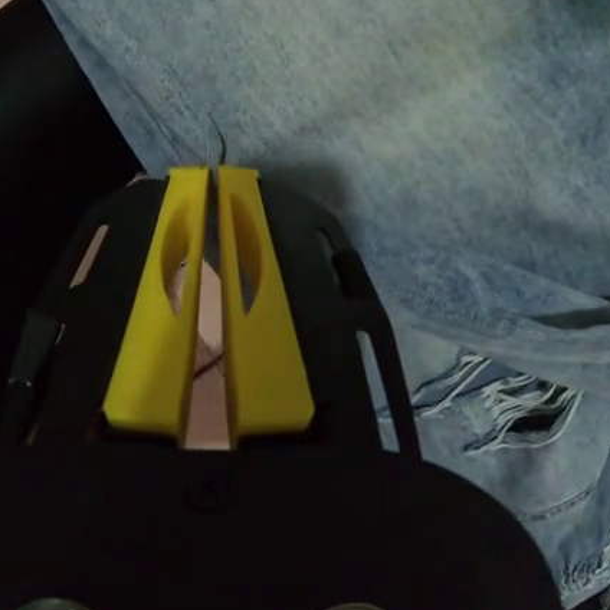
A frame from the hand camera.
At what distance from the camera does the spot at (23, 123) appear, in cm? Use a full sentence. Answer: The spot at (23, 123) sits 17.5 cm from the camera.
At what distance from the camera does the spot at (502, 432) appear, in cm? Use a full sentence. Answer: The spot at (502, 432) sits 28.6 cm from the camera.
At what distance from the camera does the spot at (443, 387) appear, in cm? Use a full sentence. Answer: The spot at (443, 387) sits 26.0 cm from the camera.
At what distance from the camera does the spot at (310, 514) appear, in cm? Use a full sentence. Answer: The spot at (310, 514) sits 5.5 cm from the camera.
At what distance from the camera does the spot at (68, 101) appear, in cm? Use a full sentence. Answer: The spot at (68, 101) sits 18.2 cm from the camera.
At what distance from the camera does the spot at (205, 466) appear, in cm? Use a full sentence. Answer: The spot at (205, 466) sits 5.6 cm from the camera.
